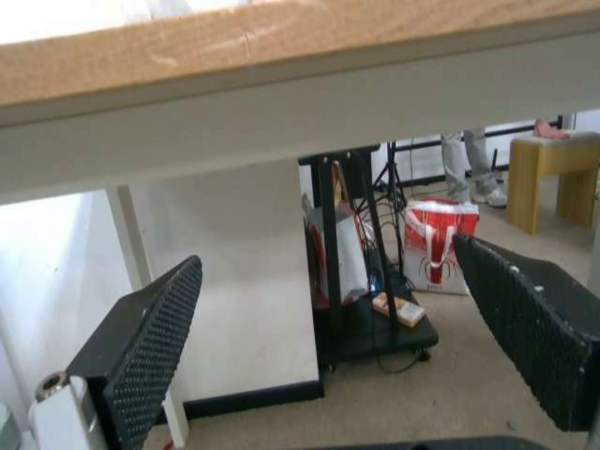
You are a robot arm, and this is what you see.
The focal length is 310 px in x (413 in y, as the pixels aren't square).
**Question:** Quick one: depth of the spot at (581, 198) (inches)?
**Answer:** 73.8 inches.

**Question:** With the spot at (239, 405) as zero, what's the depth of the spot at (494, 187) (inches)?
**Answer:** 52.6 inches.

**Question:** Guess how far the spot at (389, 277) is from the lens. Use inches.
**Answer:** 42.3 inches.

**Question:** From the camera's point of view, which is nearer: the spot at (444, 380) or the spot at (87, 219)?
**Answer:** The spot at (87, 219).

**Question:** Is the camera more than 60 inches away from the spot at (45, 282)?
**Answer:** No.

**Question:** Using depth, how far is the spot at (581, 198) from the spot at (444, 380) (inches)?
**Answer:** 63.5 inches.

